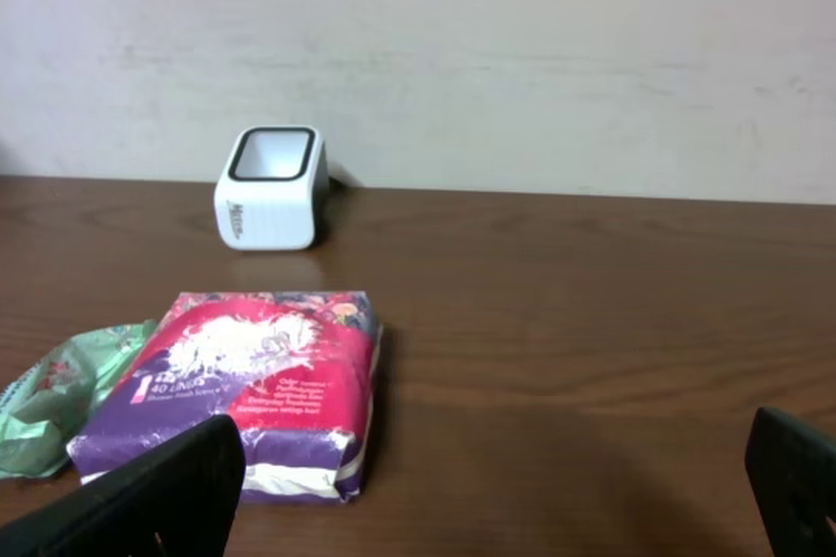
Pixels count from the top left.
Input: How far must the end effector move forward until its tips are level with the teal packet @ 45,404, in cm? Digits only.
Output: 12.8
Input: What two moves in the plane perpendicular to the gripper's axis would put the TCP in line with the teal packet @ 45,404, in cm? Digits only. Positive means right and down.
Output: [-22.3, 9.2]
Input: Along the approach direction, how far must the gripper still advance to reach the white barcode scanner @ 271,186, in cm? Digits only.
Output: 37.1
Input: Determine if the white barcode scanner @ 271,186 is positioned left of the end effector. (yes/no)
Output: Yes
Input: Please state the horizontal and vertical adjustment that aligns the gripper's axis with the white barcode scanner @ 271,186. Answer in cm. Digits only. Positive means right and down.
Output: [-19.6, 4.2]
